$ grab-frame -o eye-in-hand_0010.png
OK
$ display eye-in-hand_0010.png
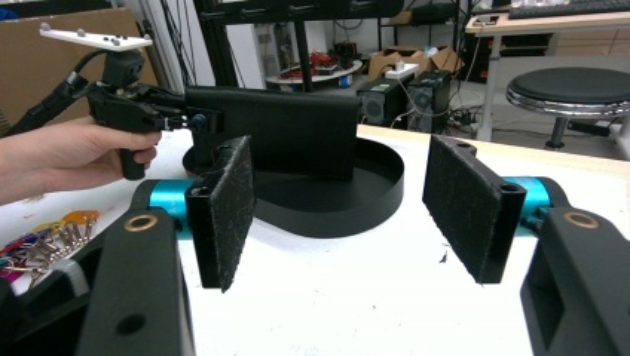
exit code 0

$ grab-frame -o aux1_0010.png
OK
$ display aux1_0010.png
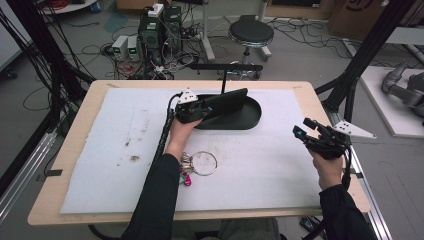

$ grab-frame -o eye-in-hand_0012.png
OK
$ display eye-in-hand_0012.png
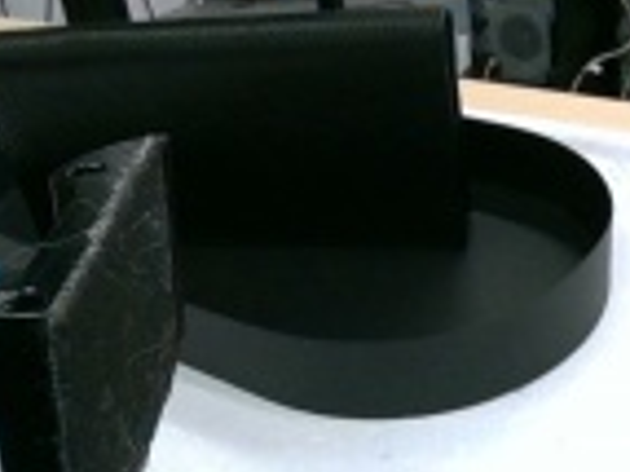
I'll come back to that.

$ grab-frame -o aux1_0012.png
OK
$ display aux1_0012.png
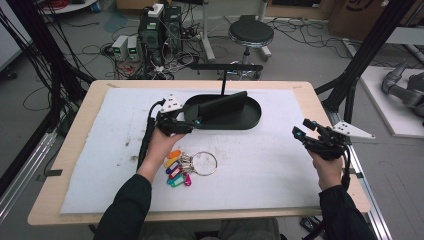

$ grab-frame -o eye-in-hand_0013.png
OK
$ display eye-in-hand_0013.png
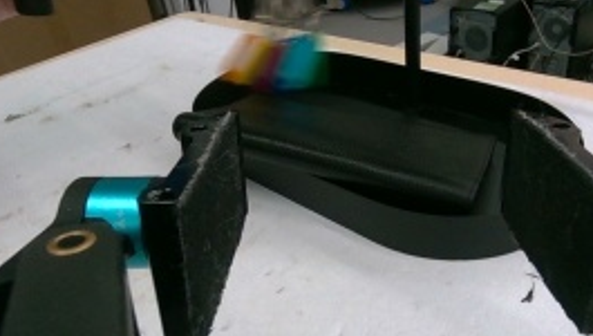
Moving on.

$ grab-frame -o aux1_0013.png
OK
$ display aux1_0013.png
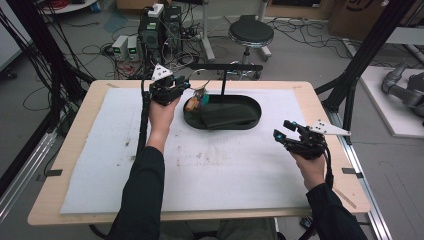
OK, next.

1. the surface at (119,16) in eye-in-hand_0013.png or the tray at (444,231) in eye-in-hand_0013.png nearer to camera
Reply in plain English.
Pretty sure it's the tray at (444,231) in eye-in-hand_0013.png.
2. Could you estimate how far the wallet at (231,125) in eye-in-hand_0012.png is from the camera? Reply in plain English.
14.2 inches, roughly.
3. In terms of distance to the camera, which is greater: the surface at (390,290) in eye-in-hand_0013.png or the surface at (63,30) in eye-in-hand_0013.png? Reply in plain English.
The farther one is the surface at (63,30) in eye-in-hand_0013.png.
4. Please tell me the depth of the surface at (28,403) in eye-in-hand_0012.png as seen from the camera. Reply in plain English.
It's 3.1 inches away.
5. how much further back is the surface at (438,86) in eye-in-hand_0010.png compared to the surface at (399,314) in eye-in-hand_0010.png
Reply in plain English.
58.5 inches behind.
